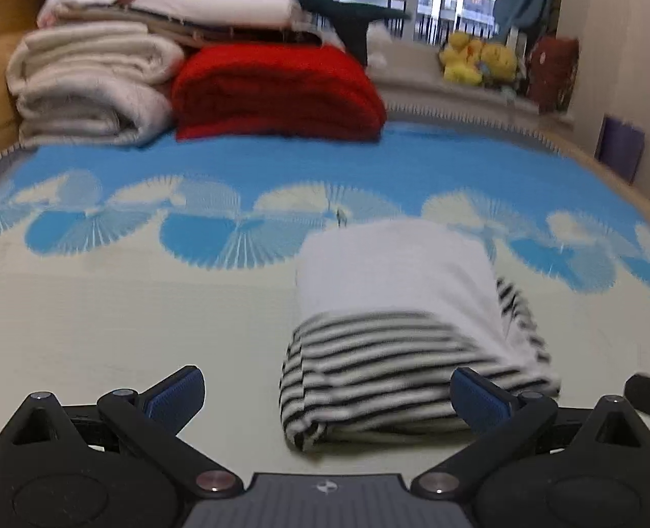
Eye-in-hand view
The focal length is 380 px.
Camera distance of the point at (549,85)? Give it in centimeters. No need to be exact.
128

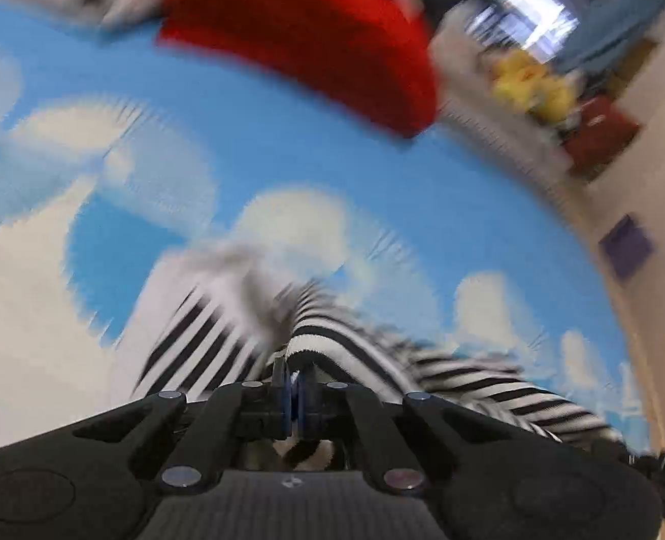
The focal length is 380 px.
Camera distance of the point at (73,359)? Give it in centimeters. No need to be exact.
22

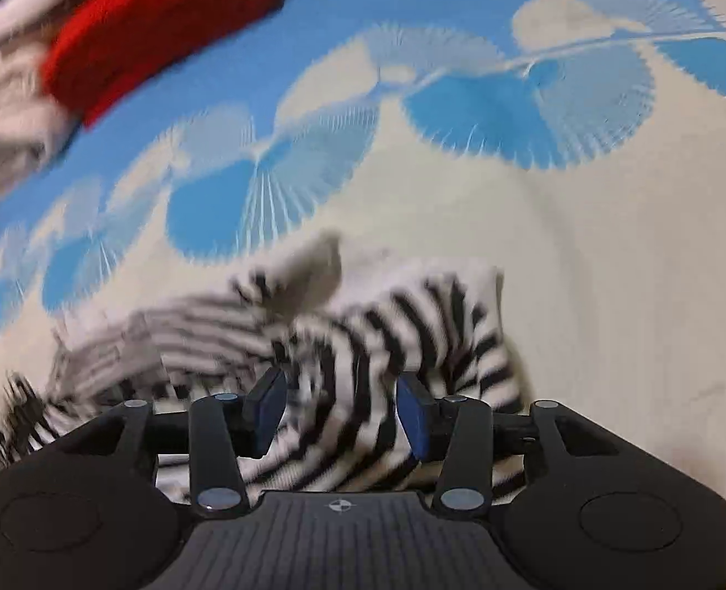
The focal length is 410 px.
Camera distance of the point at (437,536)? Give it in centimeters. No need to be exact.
5

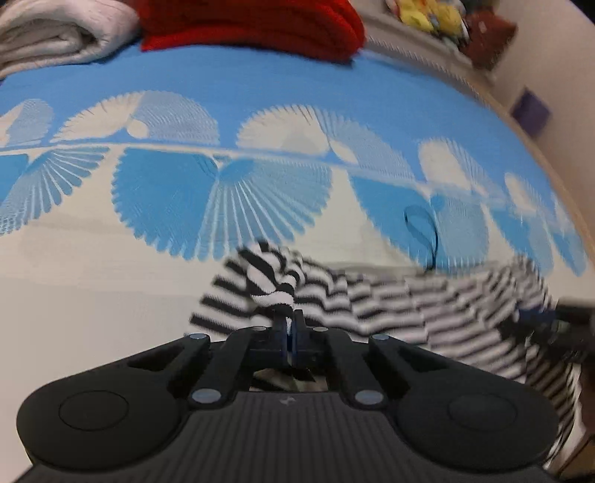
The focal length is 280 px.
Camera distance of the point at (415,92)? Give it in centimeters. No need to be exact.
63

